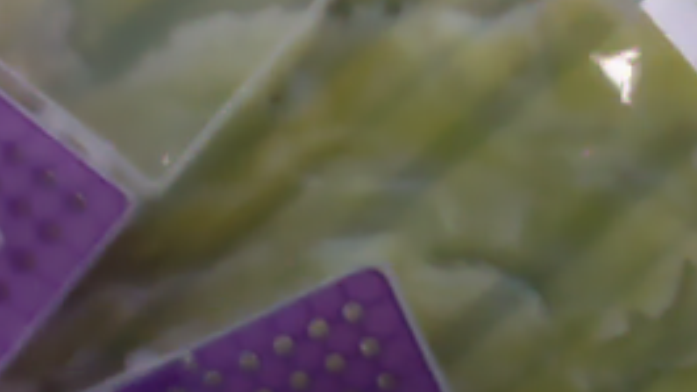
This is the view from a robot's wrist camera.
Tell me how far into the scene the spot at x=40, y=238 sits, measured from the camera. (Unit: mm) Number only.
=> 268
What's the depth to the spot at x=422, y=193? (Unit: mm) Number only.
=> 320
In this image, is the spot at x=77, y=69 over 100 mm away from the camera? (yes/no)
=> yes
